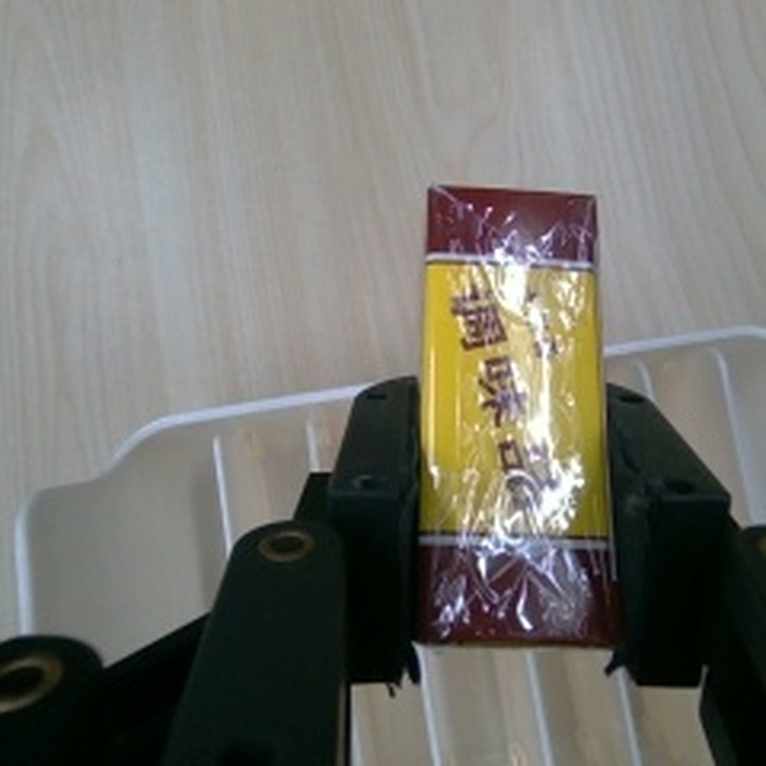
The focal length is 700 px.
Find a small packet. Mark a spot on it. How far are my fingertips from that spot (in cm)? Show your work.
Where the fingertips would meet: at (481, 423), depth: about 11.2 cm
Small packet: at (515, 502), depth: about 8.6 cm
Ahead = object depth - fingertip depth = 8.6 - 11.2 = -2.6 cm
Right of the fingertips: about 0.2 cm
Down from the fingertips: about 0.8 cm
Distance = sqrt(ahead^2 + right^2 + down^2) = sqrt((-2.6)^2 + 0.2^2 + 0.8^2) = 2.7 cm
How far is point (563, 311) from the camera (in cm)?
9.3
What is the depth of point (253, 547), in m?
0.070
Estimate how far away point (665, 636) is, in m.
0.078
